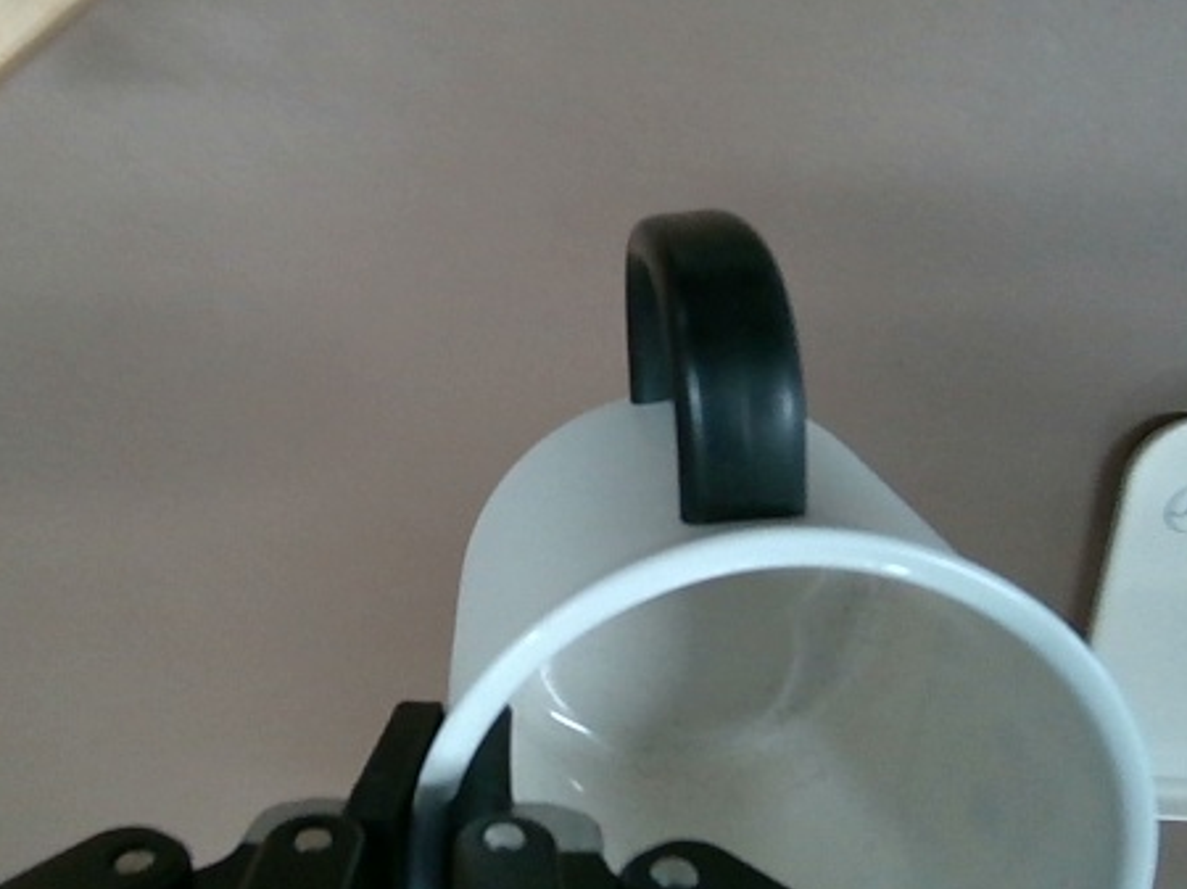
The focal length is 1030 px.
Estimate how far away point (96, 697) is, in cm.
54.5
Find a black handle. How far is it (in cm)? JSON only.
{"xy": [713, 338], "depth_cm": 12.3}
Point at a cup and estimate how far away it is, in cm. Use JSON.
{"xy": [737, 650], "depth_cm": 20.7}
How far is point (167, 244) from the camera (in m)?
0.48
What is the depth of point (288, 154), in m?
0.47
